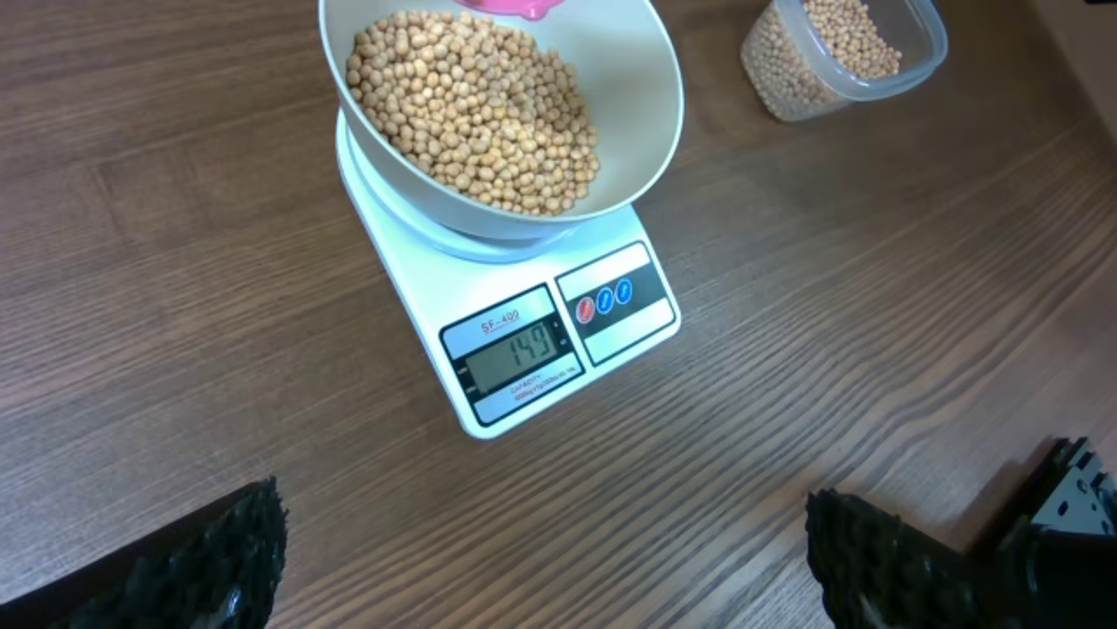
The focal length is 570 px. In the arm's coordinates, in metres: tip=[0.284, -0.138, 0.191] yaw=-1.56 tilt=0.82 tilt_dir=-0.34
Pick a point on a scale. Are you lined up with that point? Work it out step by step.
Scale: at (533, 311)
Going straight down, the gripper lands at: (413, 497)
Offset right in the image ≈ 0.053 m
Offset up in the image ≈ 0.096 m
Image right, in the arm's axes = (cos(yaw), sin(yaw)) = (cos(-1.56), sin(-1.56)) = (0.011, -1.000)
Image up, in the arm's axes = (-sin(yaw), cos(yaw)) = (1.000, 0.011)
Move = offset right × image right + offset up × image up = 0.053 × (0.011, -1.000) + 0.096 × (1.000, 0.011) = (0.097, -0.052) m
Goal = tip + move = (0.284, -0.138) + (0.097, -0.052) = (0.381, -0.190) m
Length of the move = √(0.097² + (-0.052)²) = 0.110 m
Lined up (within 0.02 m)? 0.110 ≥ 0.02, so no
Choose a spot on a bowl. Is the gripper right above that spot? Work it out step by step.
Bowl: at (606, 35)
Going straight down, the gripper lands at: (413, 497)
Offset right in the image ≈ 0.074 m
Offset up in the image ≈ 0.237 m
Image right, in the arm's axes = (cos(yaw), sin(yaw)) = (cos(-1.56), sin(-1.56)) = (0.011, -1.000)
Image up, in the arm's axes = (-sin(yaw), cos(yaw)) = (1.000, 0.011)
Move = offset right × image right + offset up × image up = 0.074 × (0.011, -1.000) + 0.237 × (1.000, 0.011) = (0.238, -0.071) m
Goal = tip + move = (0.284, -0.138) + (0.238, -0.071) = (0.522, -0.209) m
Length of the move = √(0.238² + (-0.071)²) = 0.248 m
Lined up (within 0.02 m)? 0.248 ≥ 0.02, so no
